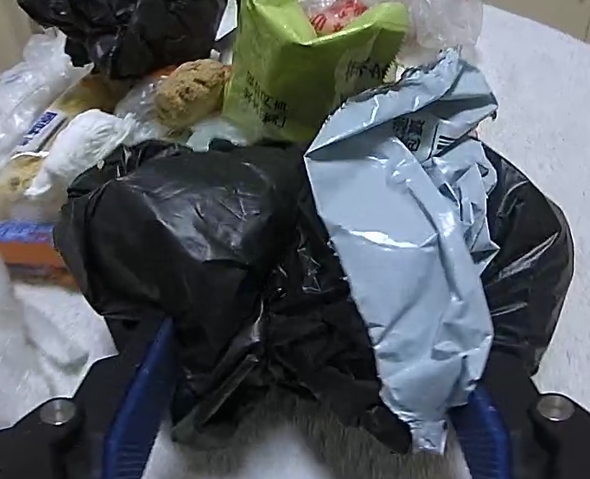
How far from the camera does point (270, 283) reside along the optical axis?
115mm

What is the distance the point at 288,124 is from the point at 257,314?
0.198 ft

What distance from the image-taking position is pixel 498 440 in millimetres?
75

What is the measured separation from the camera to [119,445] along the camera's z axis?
0.252 ft

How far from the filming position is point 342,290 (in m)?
0.103

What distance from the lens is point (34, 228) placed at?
191 millimetres

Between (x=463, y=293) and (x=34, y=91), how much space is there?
0.267 metres

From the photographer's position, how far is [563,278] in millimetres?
118

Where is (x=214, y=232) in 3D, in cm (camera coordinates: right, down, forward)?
(-1.8, -0.1, 11.0)

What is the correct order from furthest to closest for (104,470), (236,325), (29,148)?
(29,148) → (236,325) → (104,470)

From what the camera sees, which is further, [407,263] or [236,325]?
[236,325]

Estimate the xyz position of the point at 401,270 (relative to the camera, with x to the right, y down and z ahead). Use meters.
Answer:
(0.019, 0.006, 0.091)

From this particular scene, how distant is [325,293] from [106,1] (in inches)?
6.77

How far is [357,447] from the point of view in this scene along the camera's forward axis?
0.143 m

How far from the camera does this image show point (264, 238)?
0.367 feet

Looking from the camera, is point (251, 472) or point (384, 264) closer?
point (384, 264)
